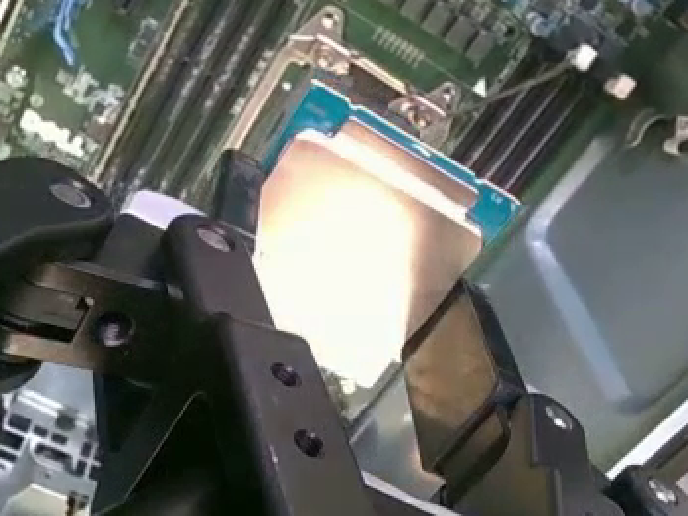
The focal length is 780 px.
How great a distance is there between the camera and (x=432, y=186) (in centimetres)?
14.0

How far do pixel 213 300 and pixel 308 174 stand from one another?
4.6 cm

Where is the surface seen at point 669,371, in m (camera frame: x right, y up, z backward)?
(0.097, -0.034, -0.234)

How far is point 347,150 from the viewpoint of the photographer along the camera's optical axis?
135 mm

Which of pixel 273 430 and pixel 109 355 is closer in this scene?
pixel 273 430

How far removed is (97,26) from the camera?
294 millimetres

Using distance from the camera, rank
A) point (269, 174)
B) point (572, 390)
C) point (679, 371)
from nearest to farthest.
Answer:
point (269, 174), point (679, 371), point (572, 390)

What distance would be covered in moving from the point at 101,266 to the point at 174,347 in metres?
0.014

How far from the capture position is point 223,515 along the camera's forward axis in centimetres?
7.5

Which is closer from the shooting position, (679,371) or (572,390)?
(679,371)

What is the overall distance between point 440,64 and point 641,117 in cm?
8.0

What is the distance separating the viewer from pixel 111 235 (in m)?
0.110

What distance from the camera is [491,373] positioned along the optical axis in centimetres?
12.9

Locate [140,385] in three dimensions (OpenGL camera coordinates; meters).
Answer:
(-0.028, -0.018, -0.106)

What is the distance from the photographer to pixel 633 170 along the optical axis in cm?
30.2

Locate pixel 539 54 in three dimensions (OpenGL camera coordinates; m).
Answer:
(0.076, 0.079, -0.307)

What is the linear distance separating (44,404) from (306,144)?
32.3 cm

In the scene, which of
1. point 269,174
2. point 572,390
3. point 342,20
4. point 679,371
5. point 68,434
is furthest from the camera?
point 68,434

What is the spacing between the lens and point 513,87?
30.8cm

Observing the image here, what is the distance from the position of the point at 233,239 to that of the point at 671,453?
6.25 inches

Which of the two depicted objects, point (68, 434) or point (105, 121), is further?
point (68, 434)

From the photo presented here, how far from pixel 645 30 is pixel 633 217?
0.076 m

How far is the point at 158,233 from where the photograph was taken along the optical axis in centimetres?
11.6
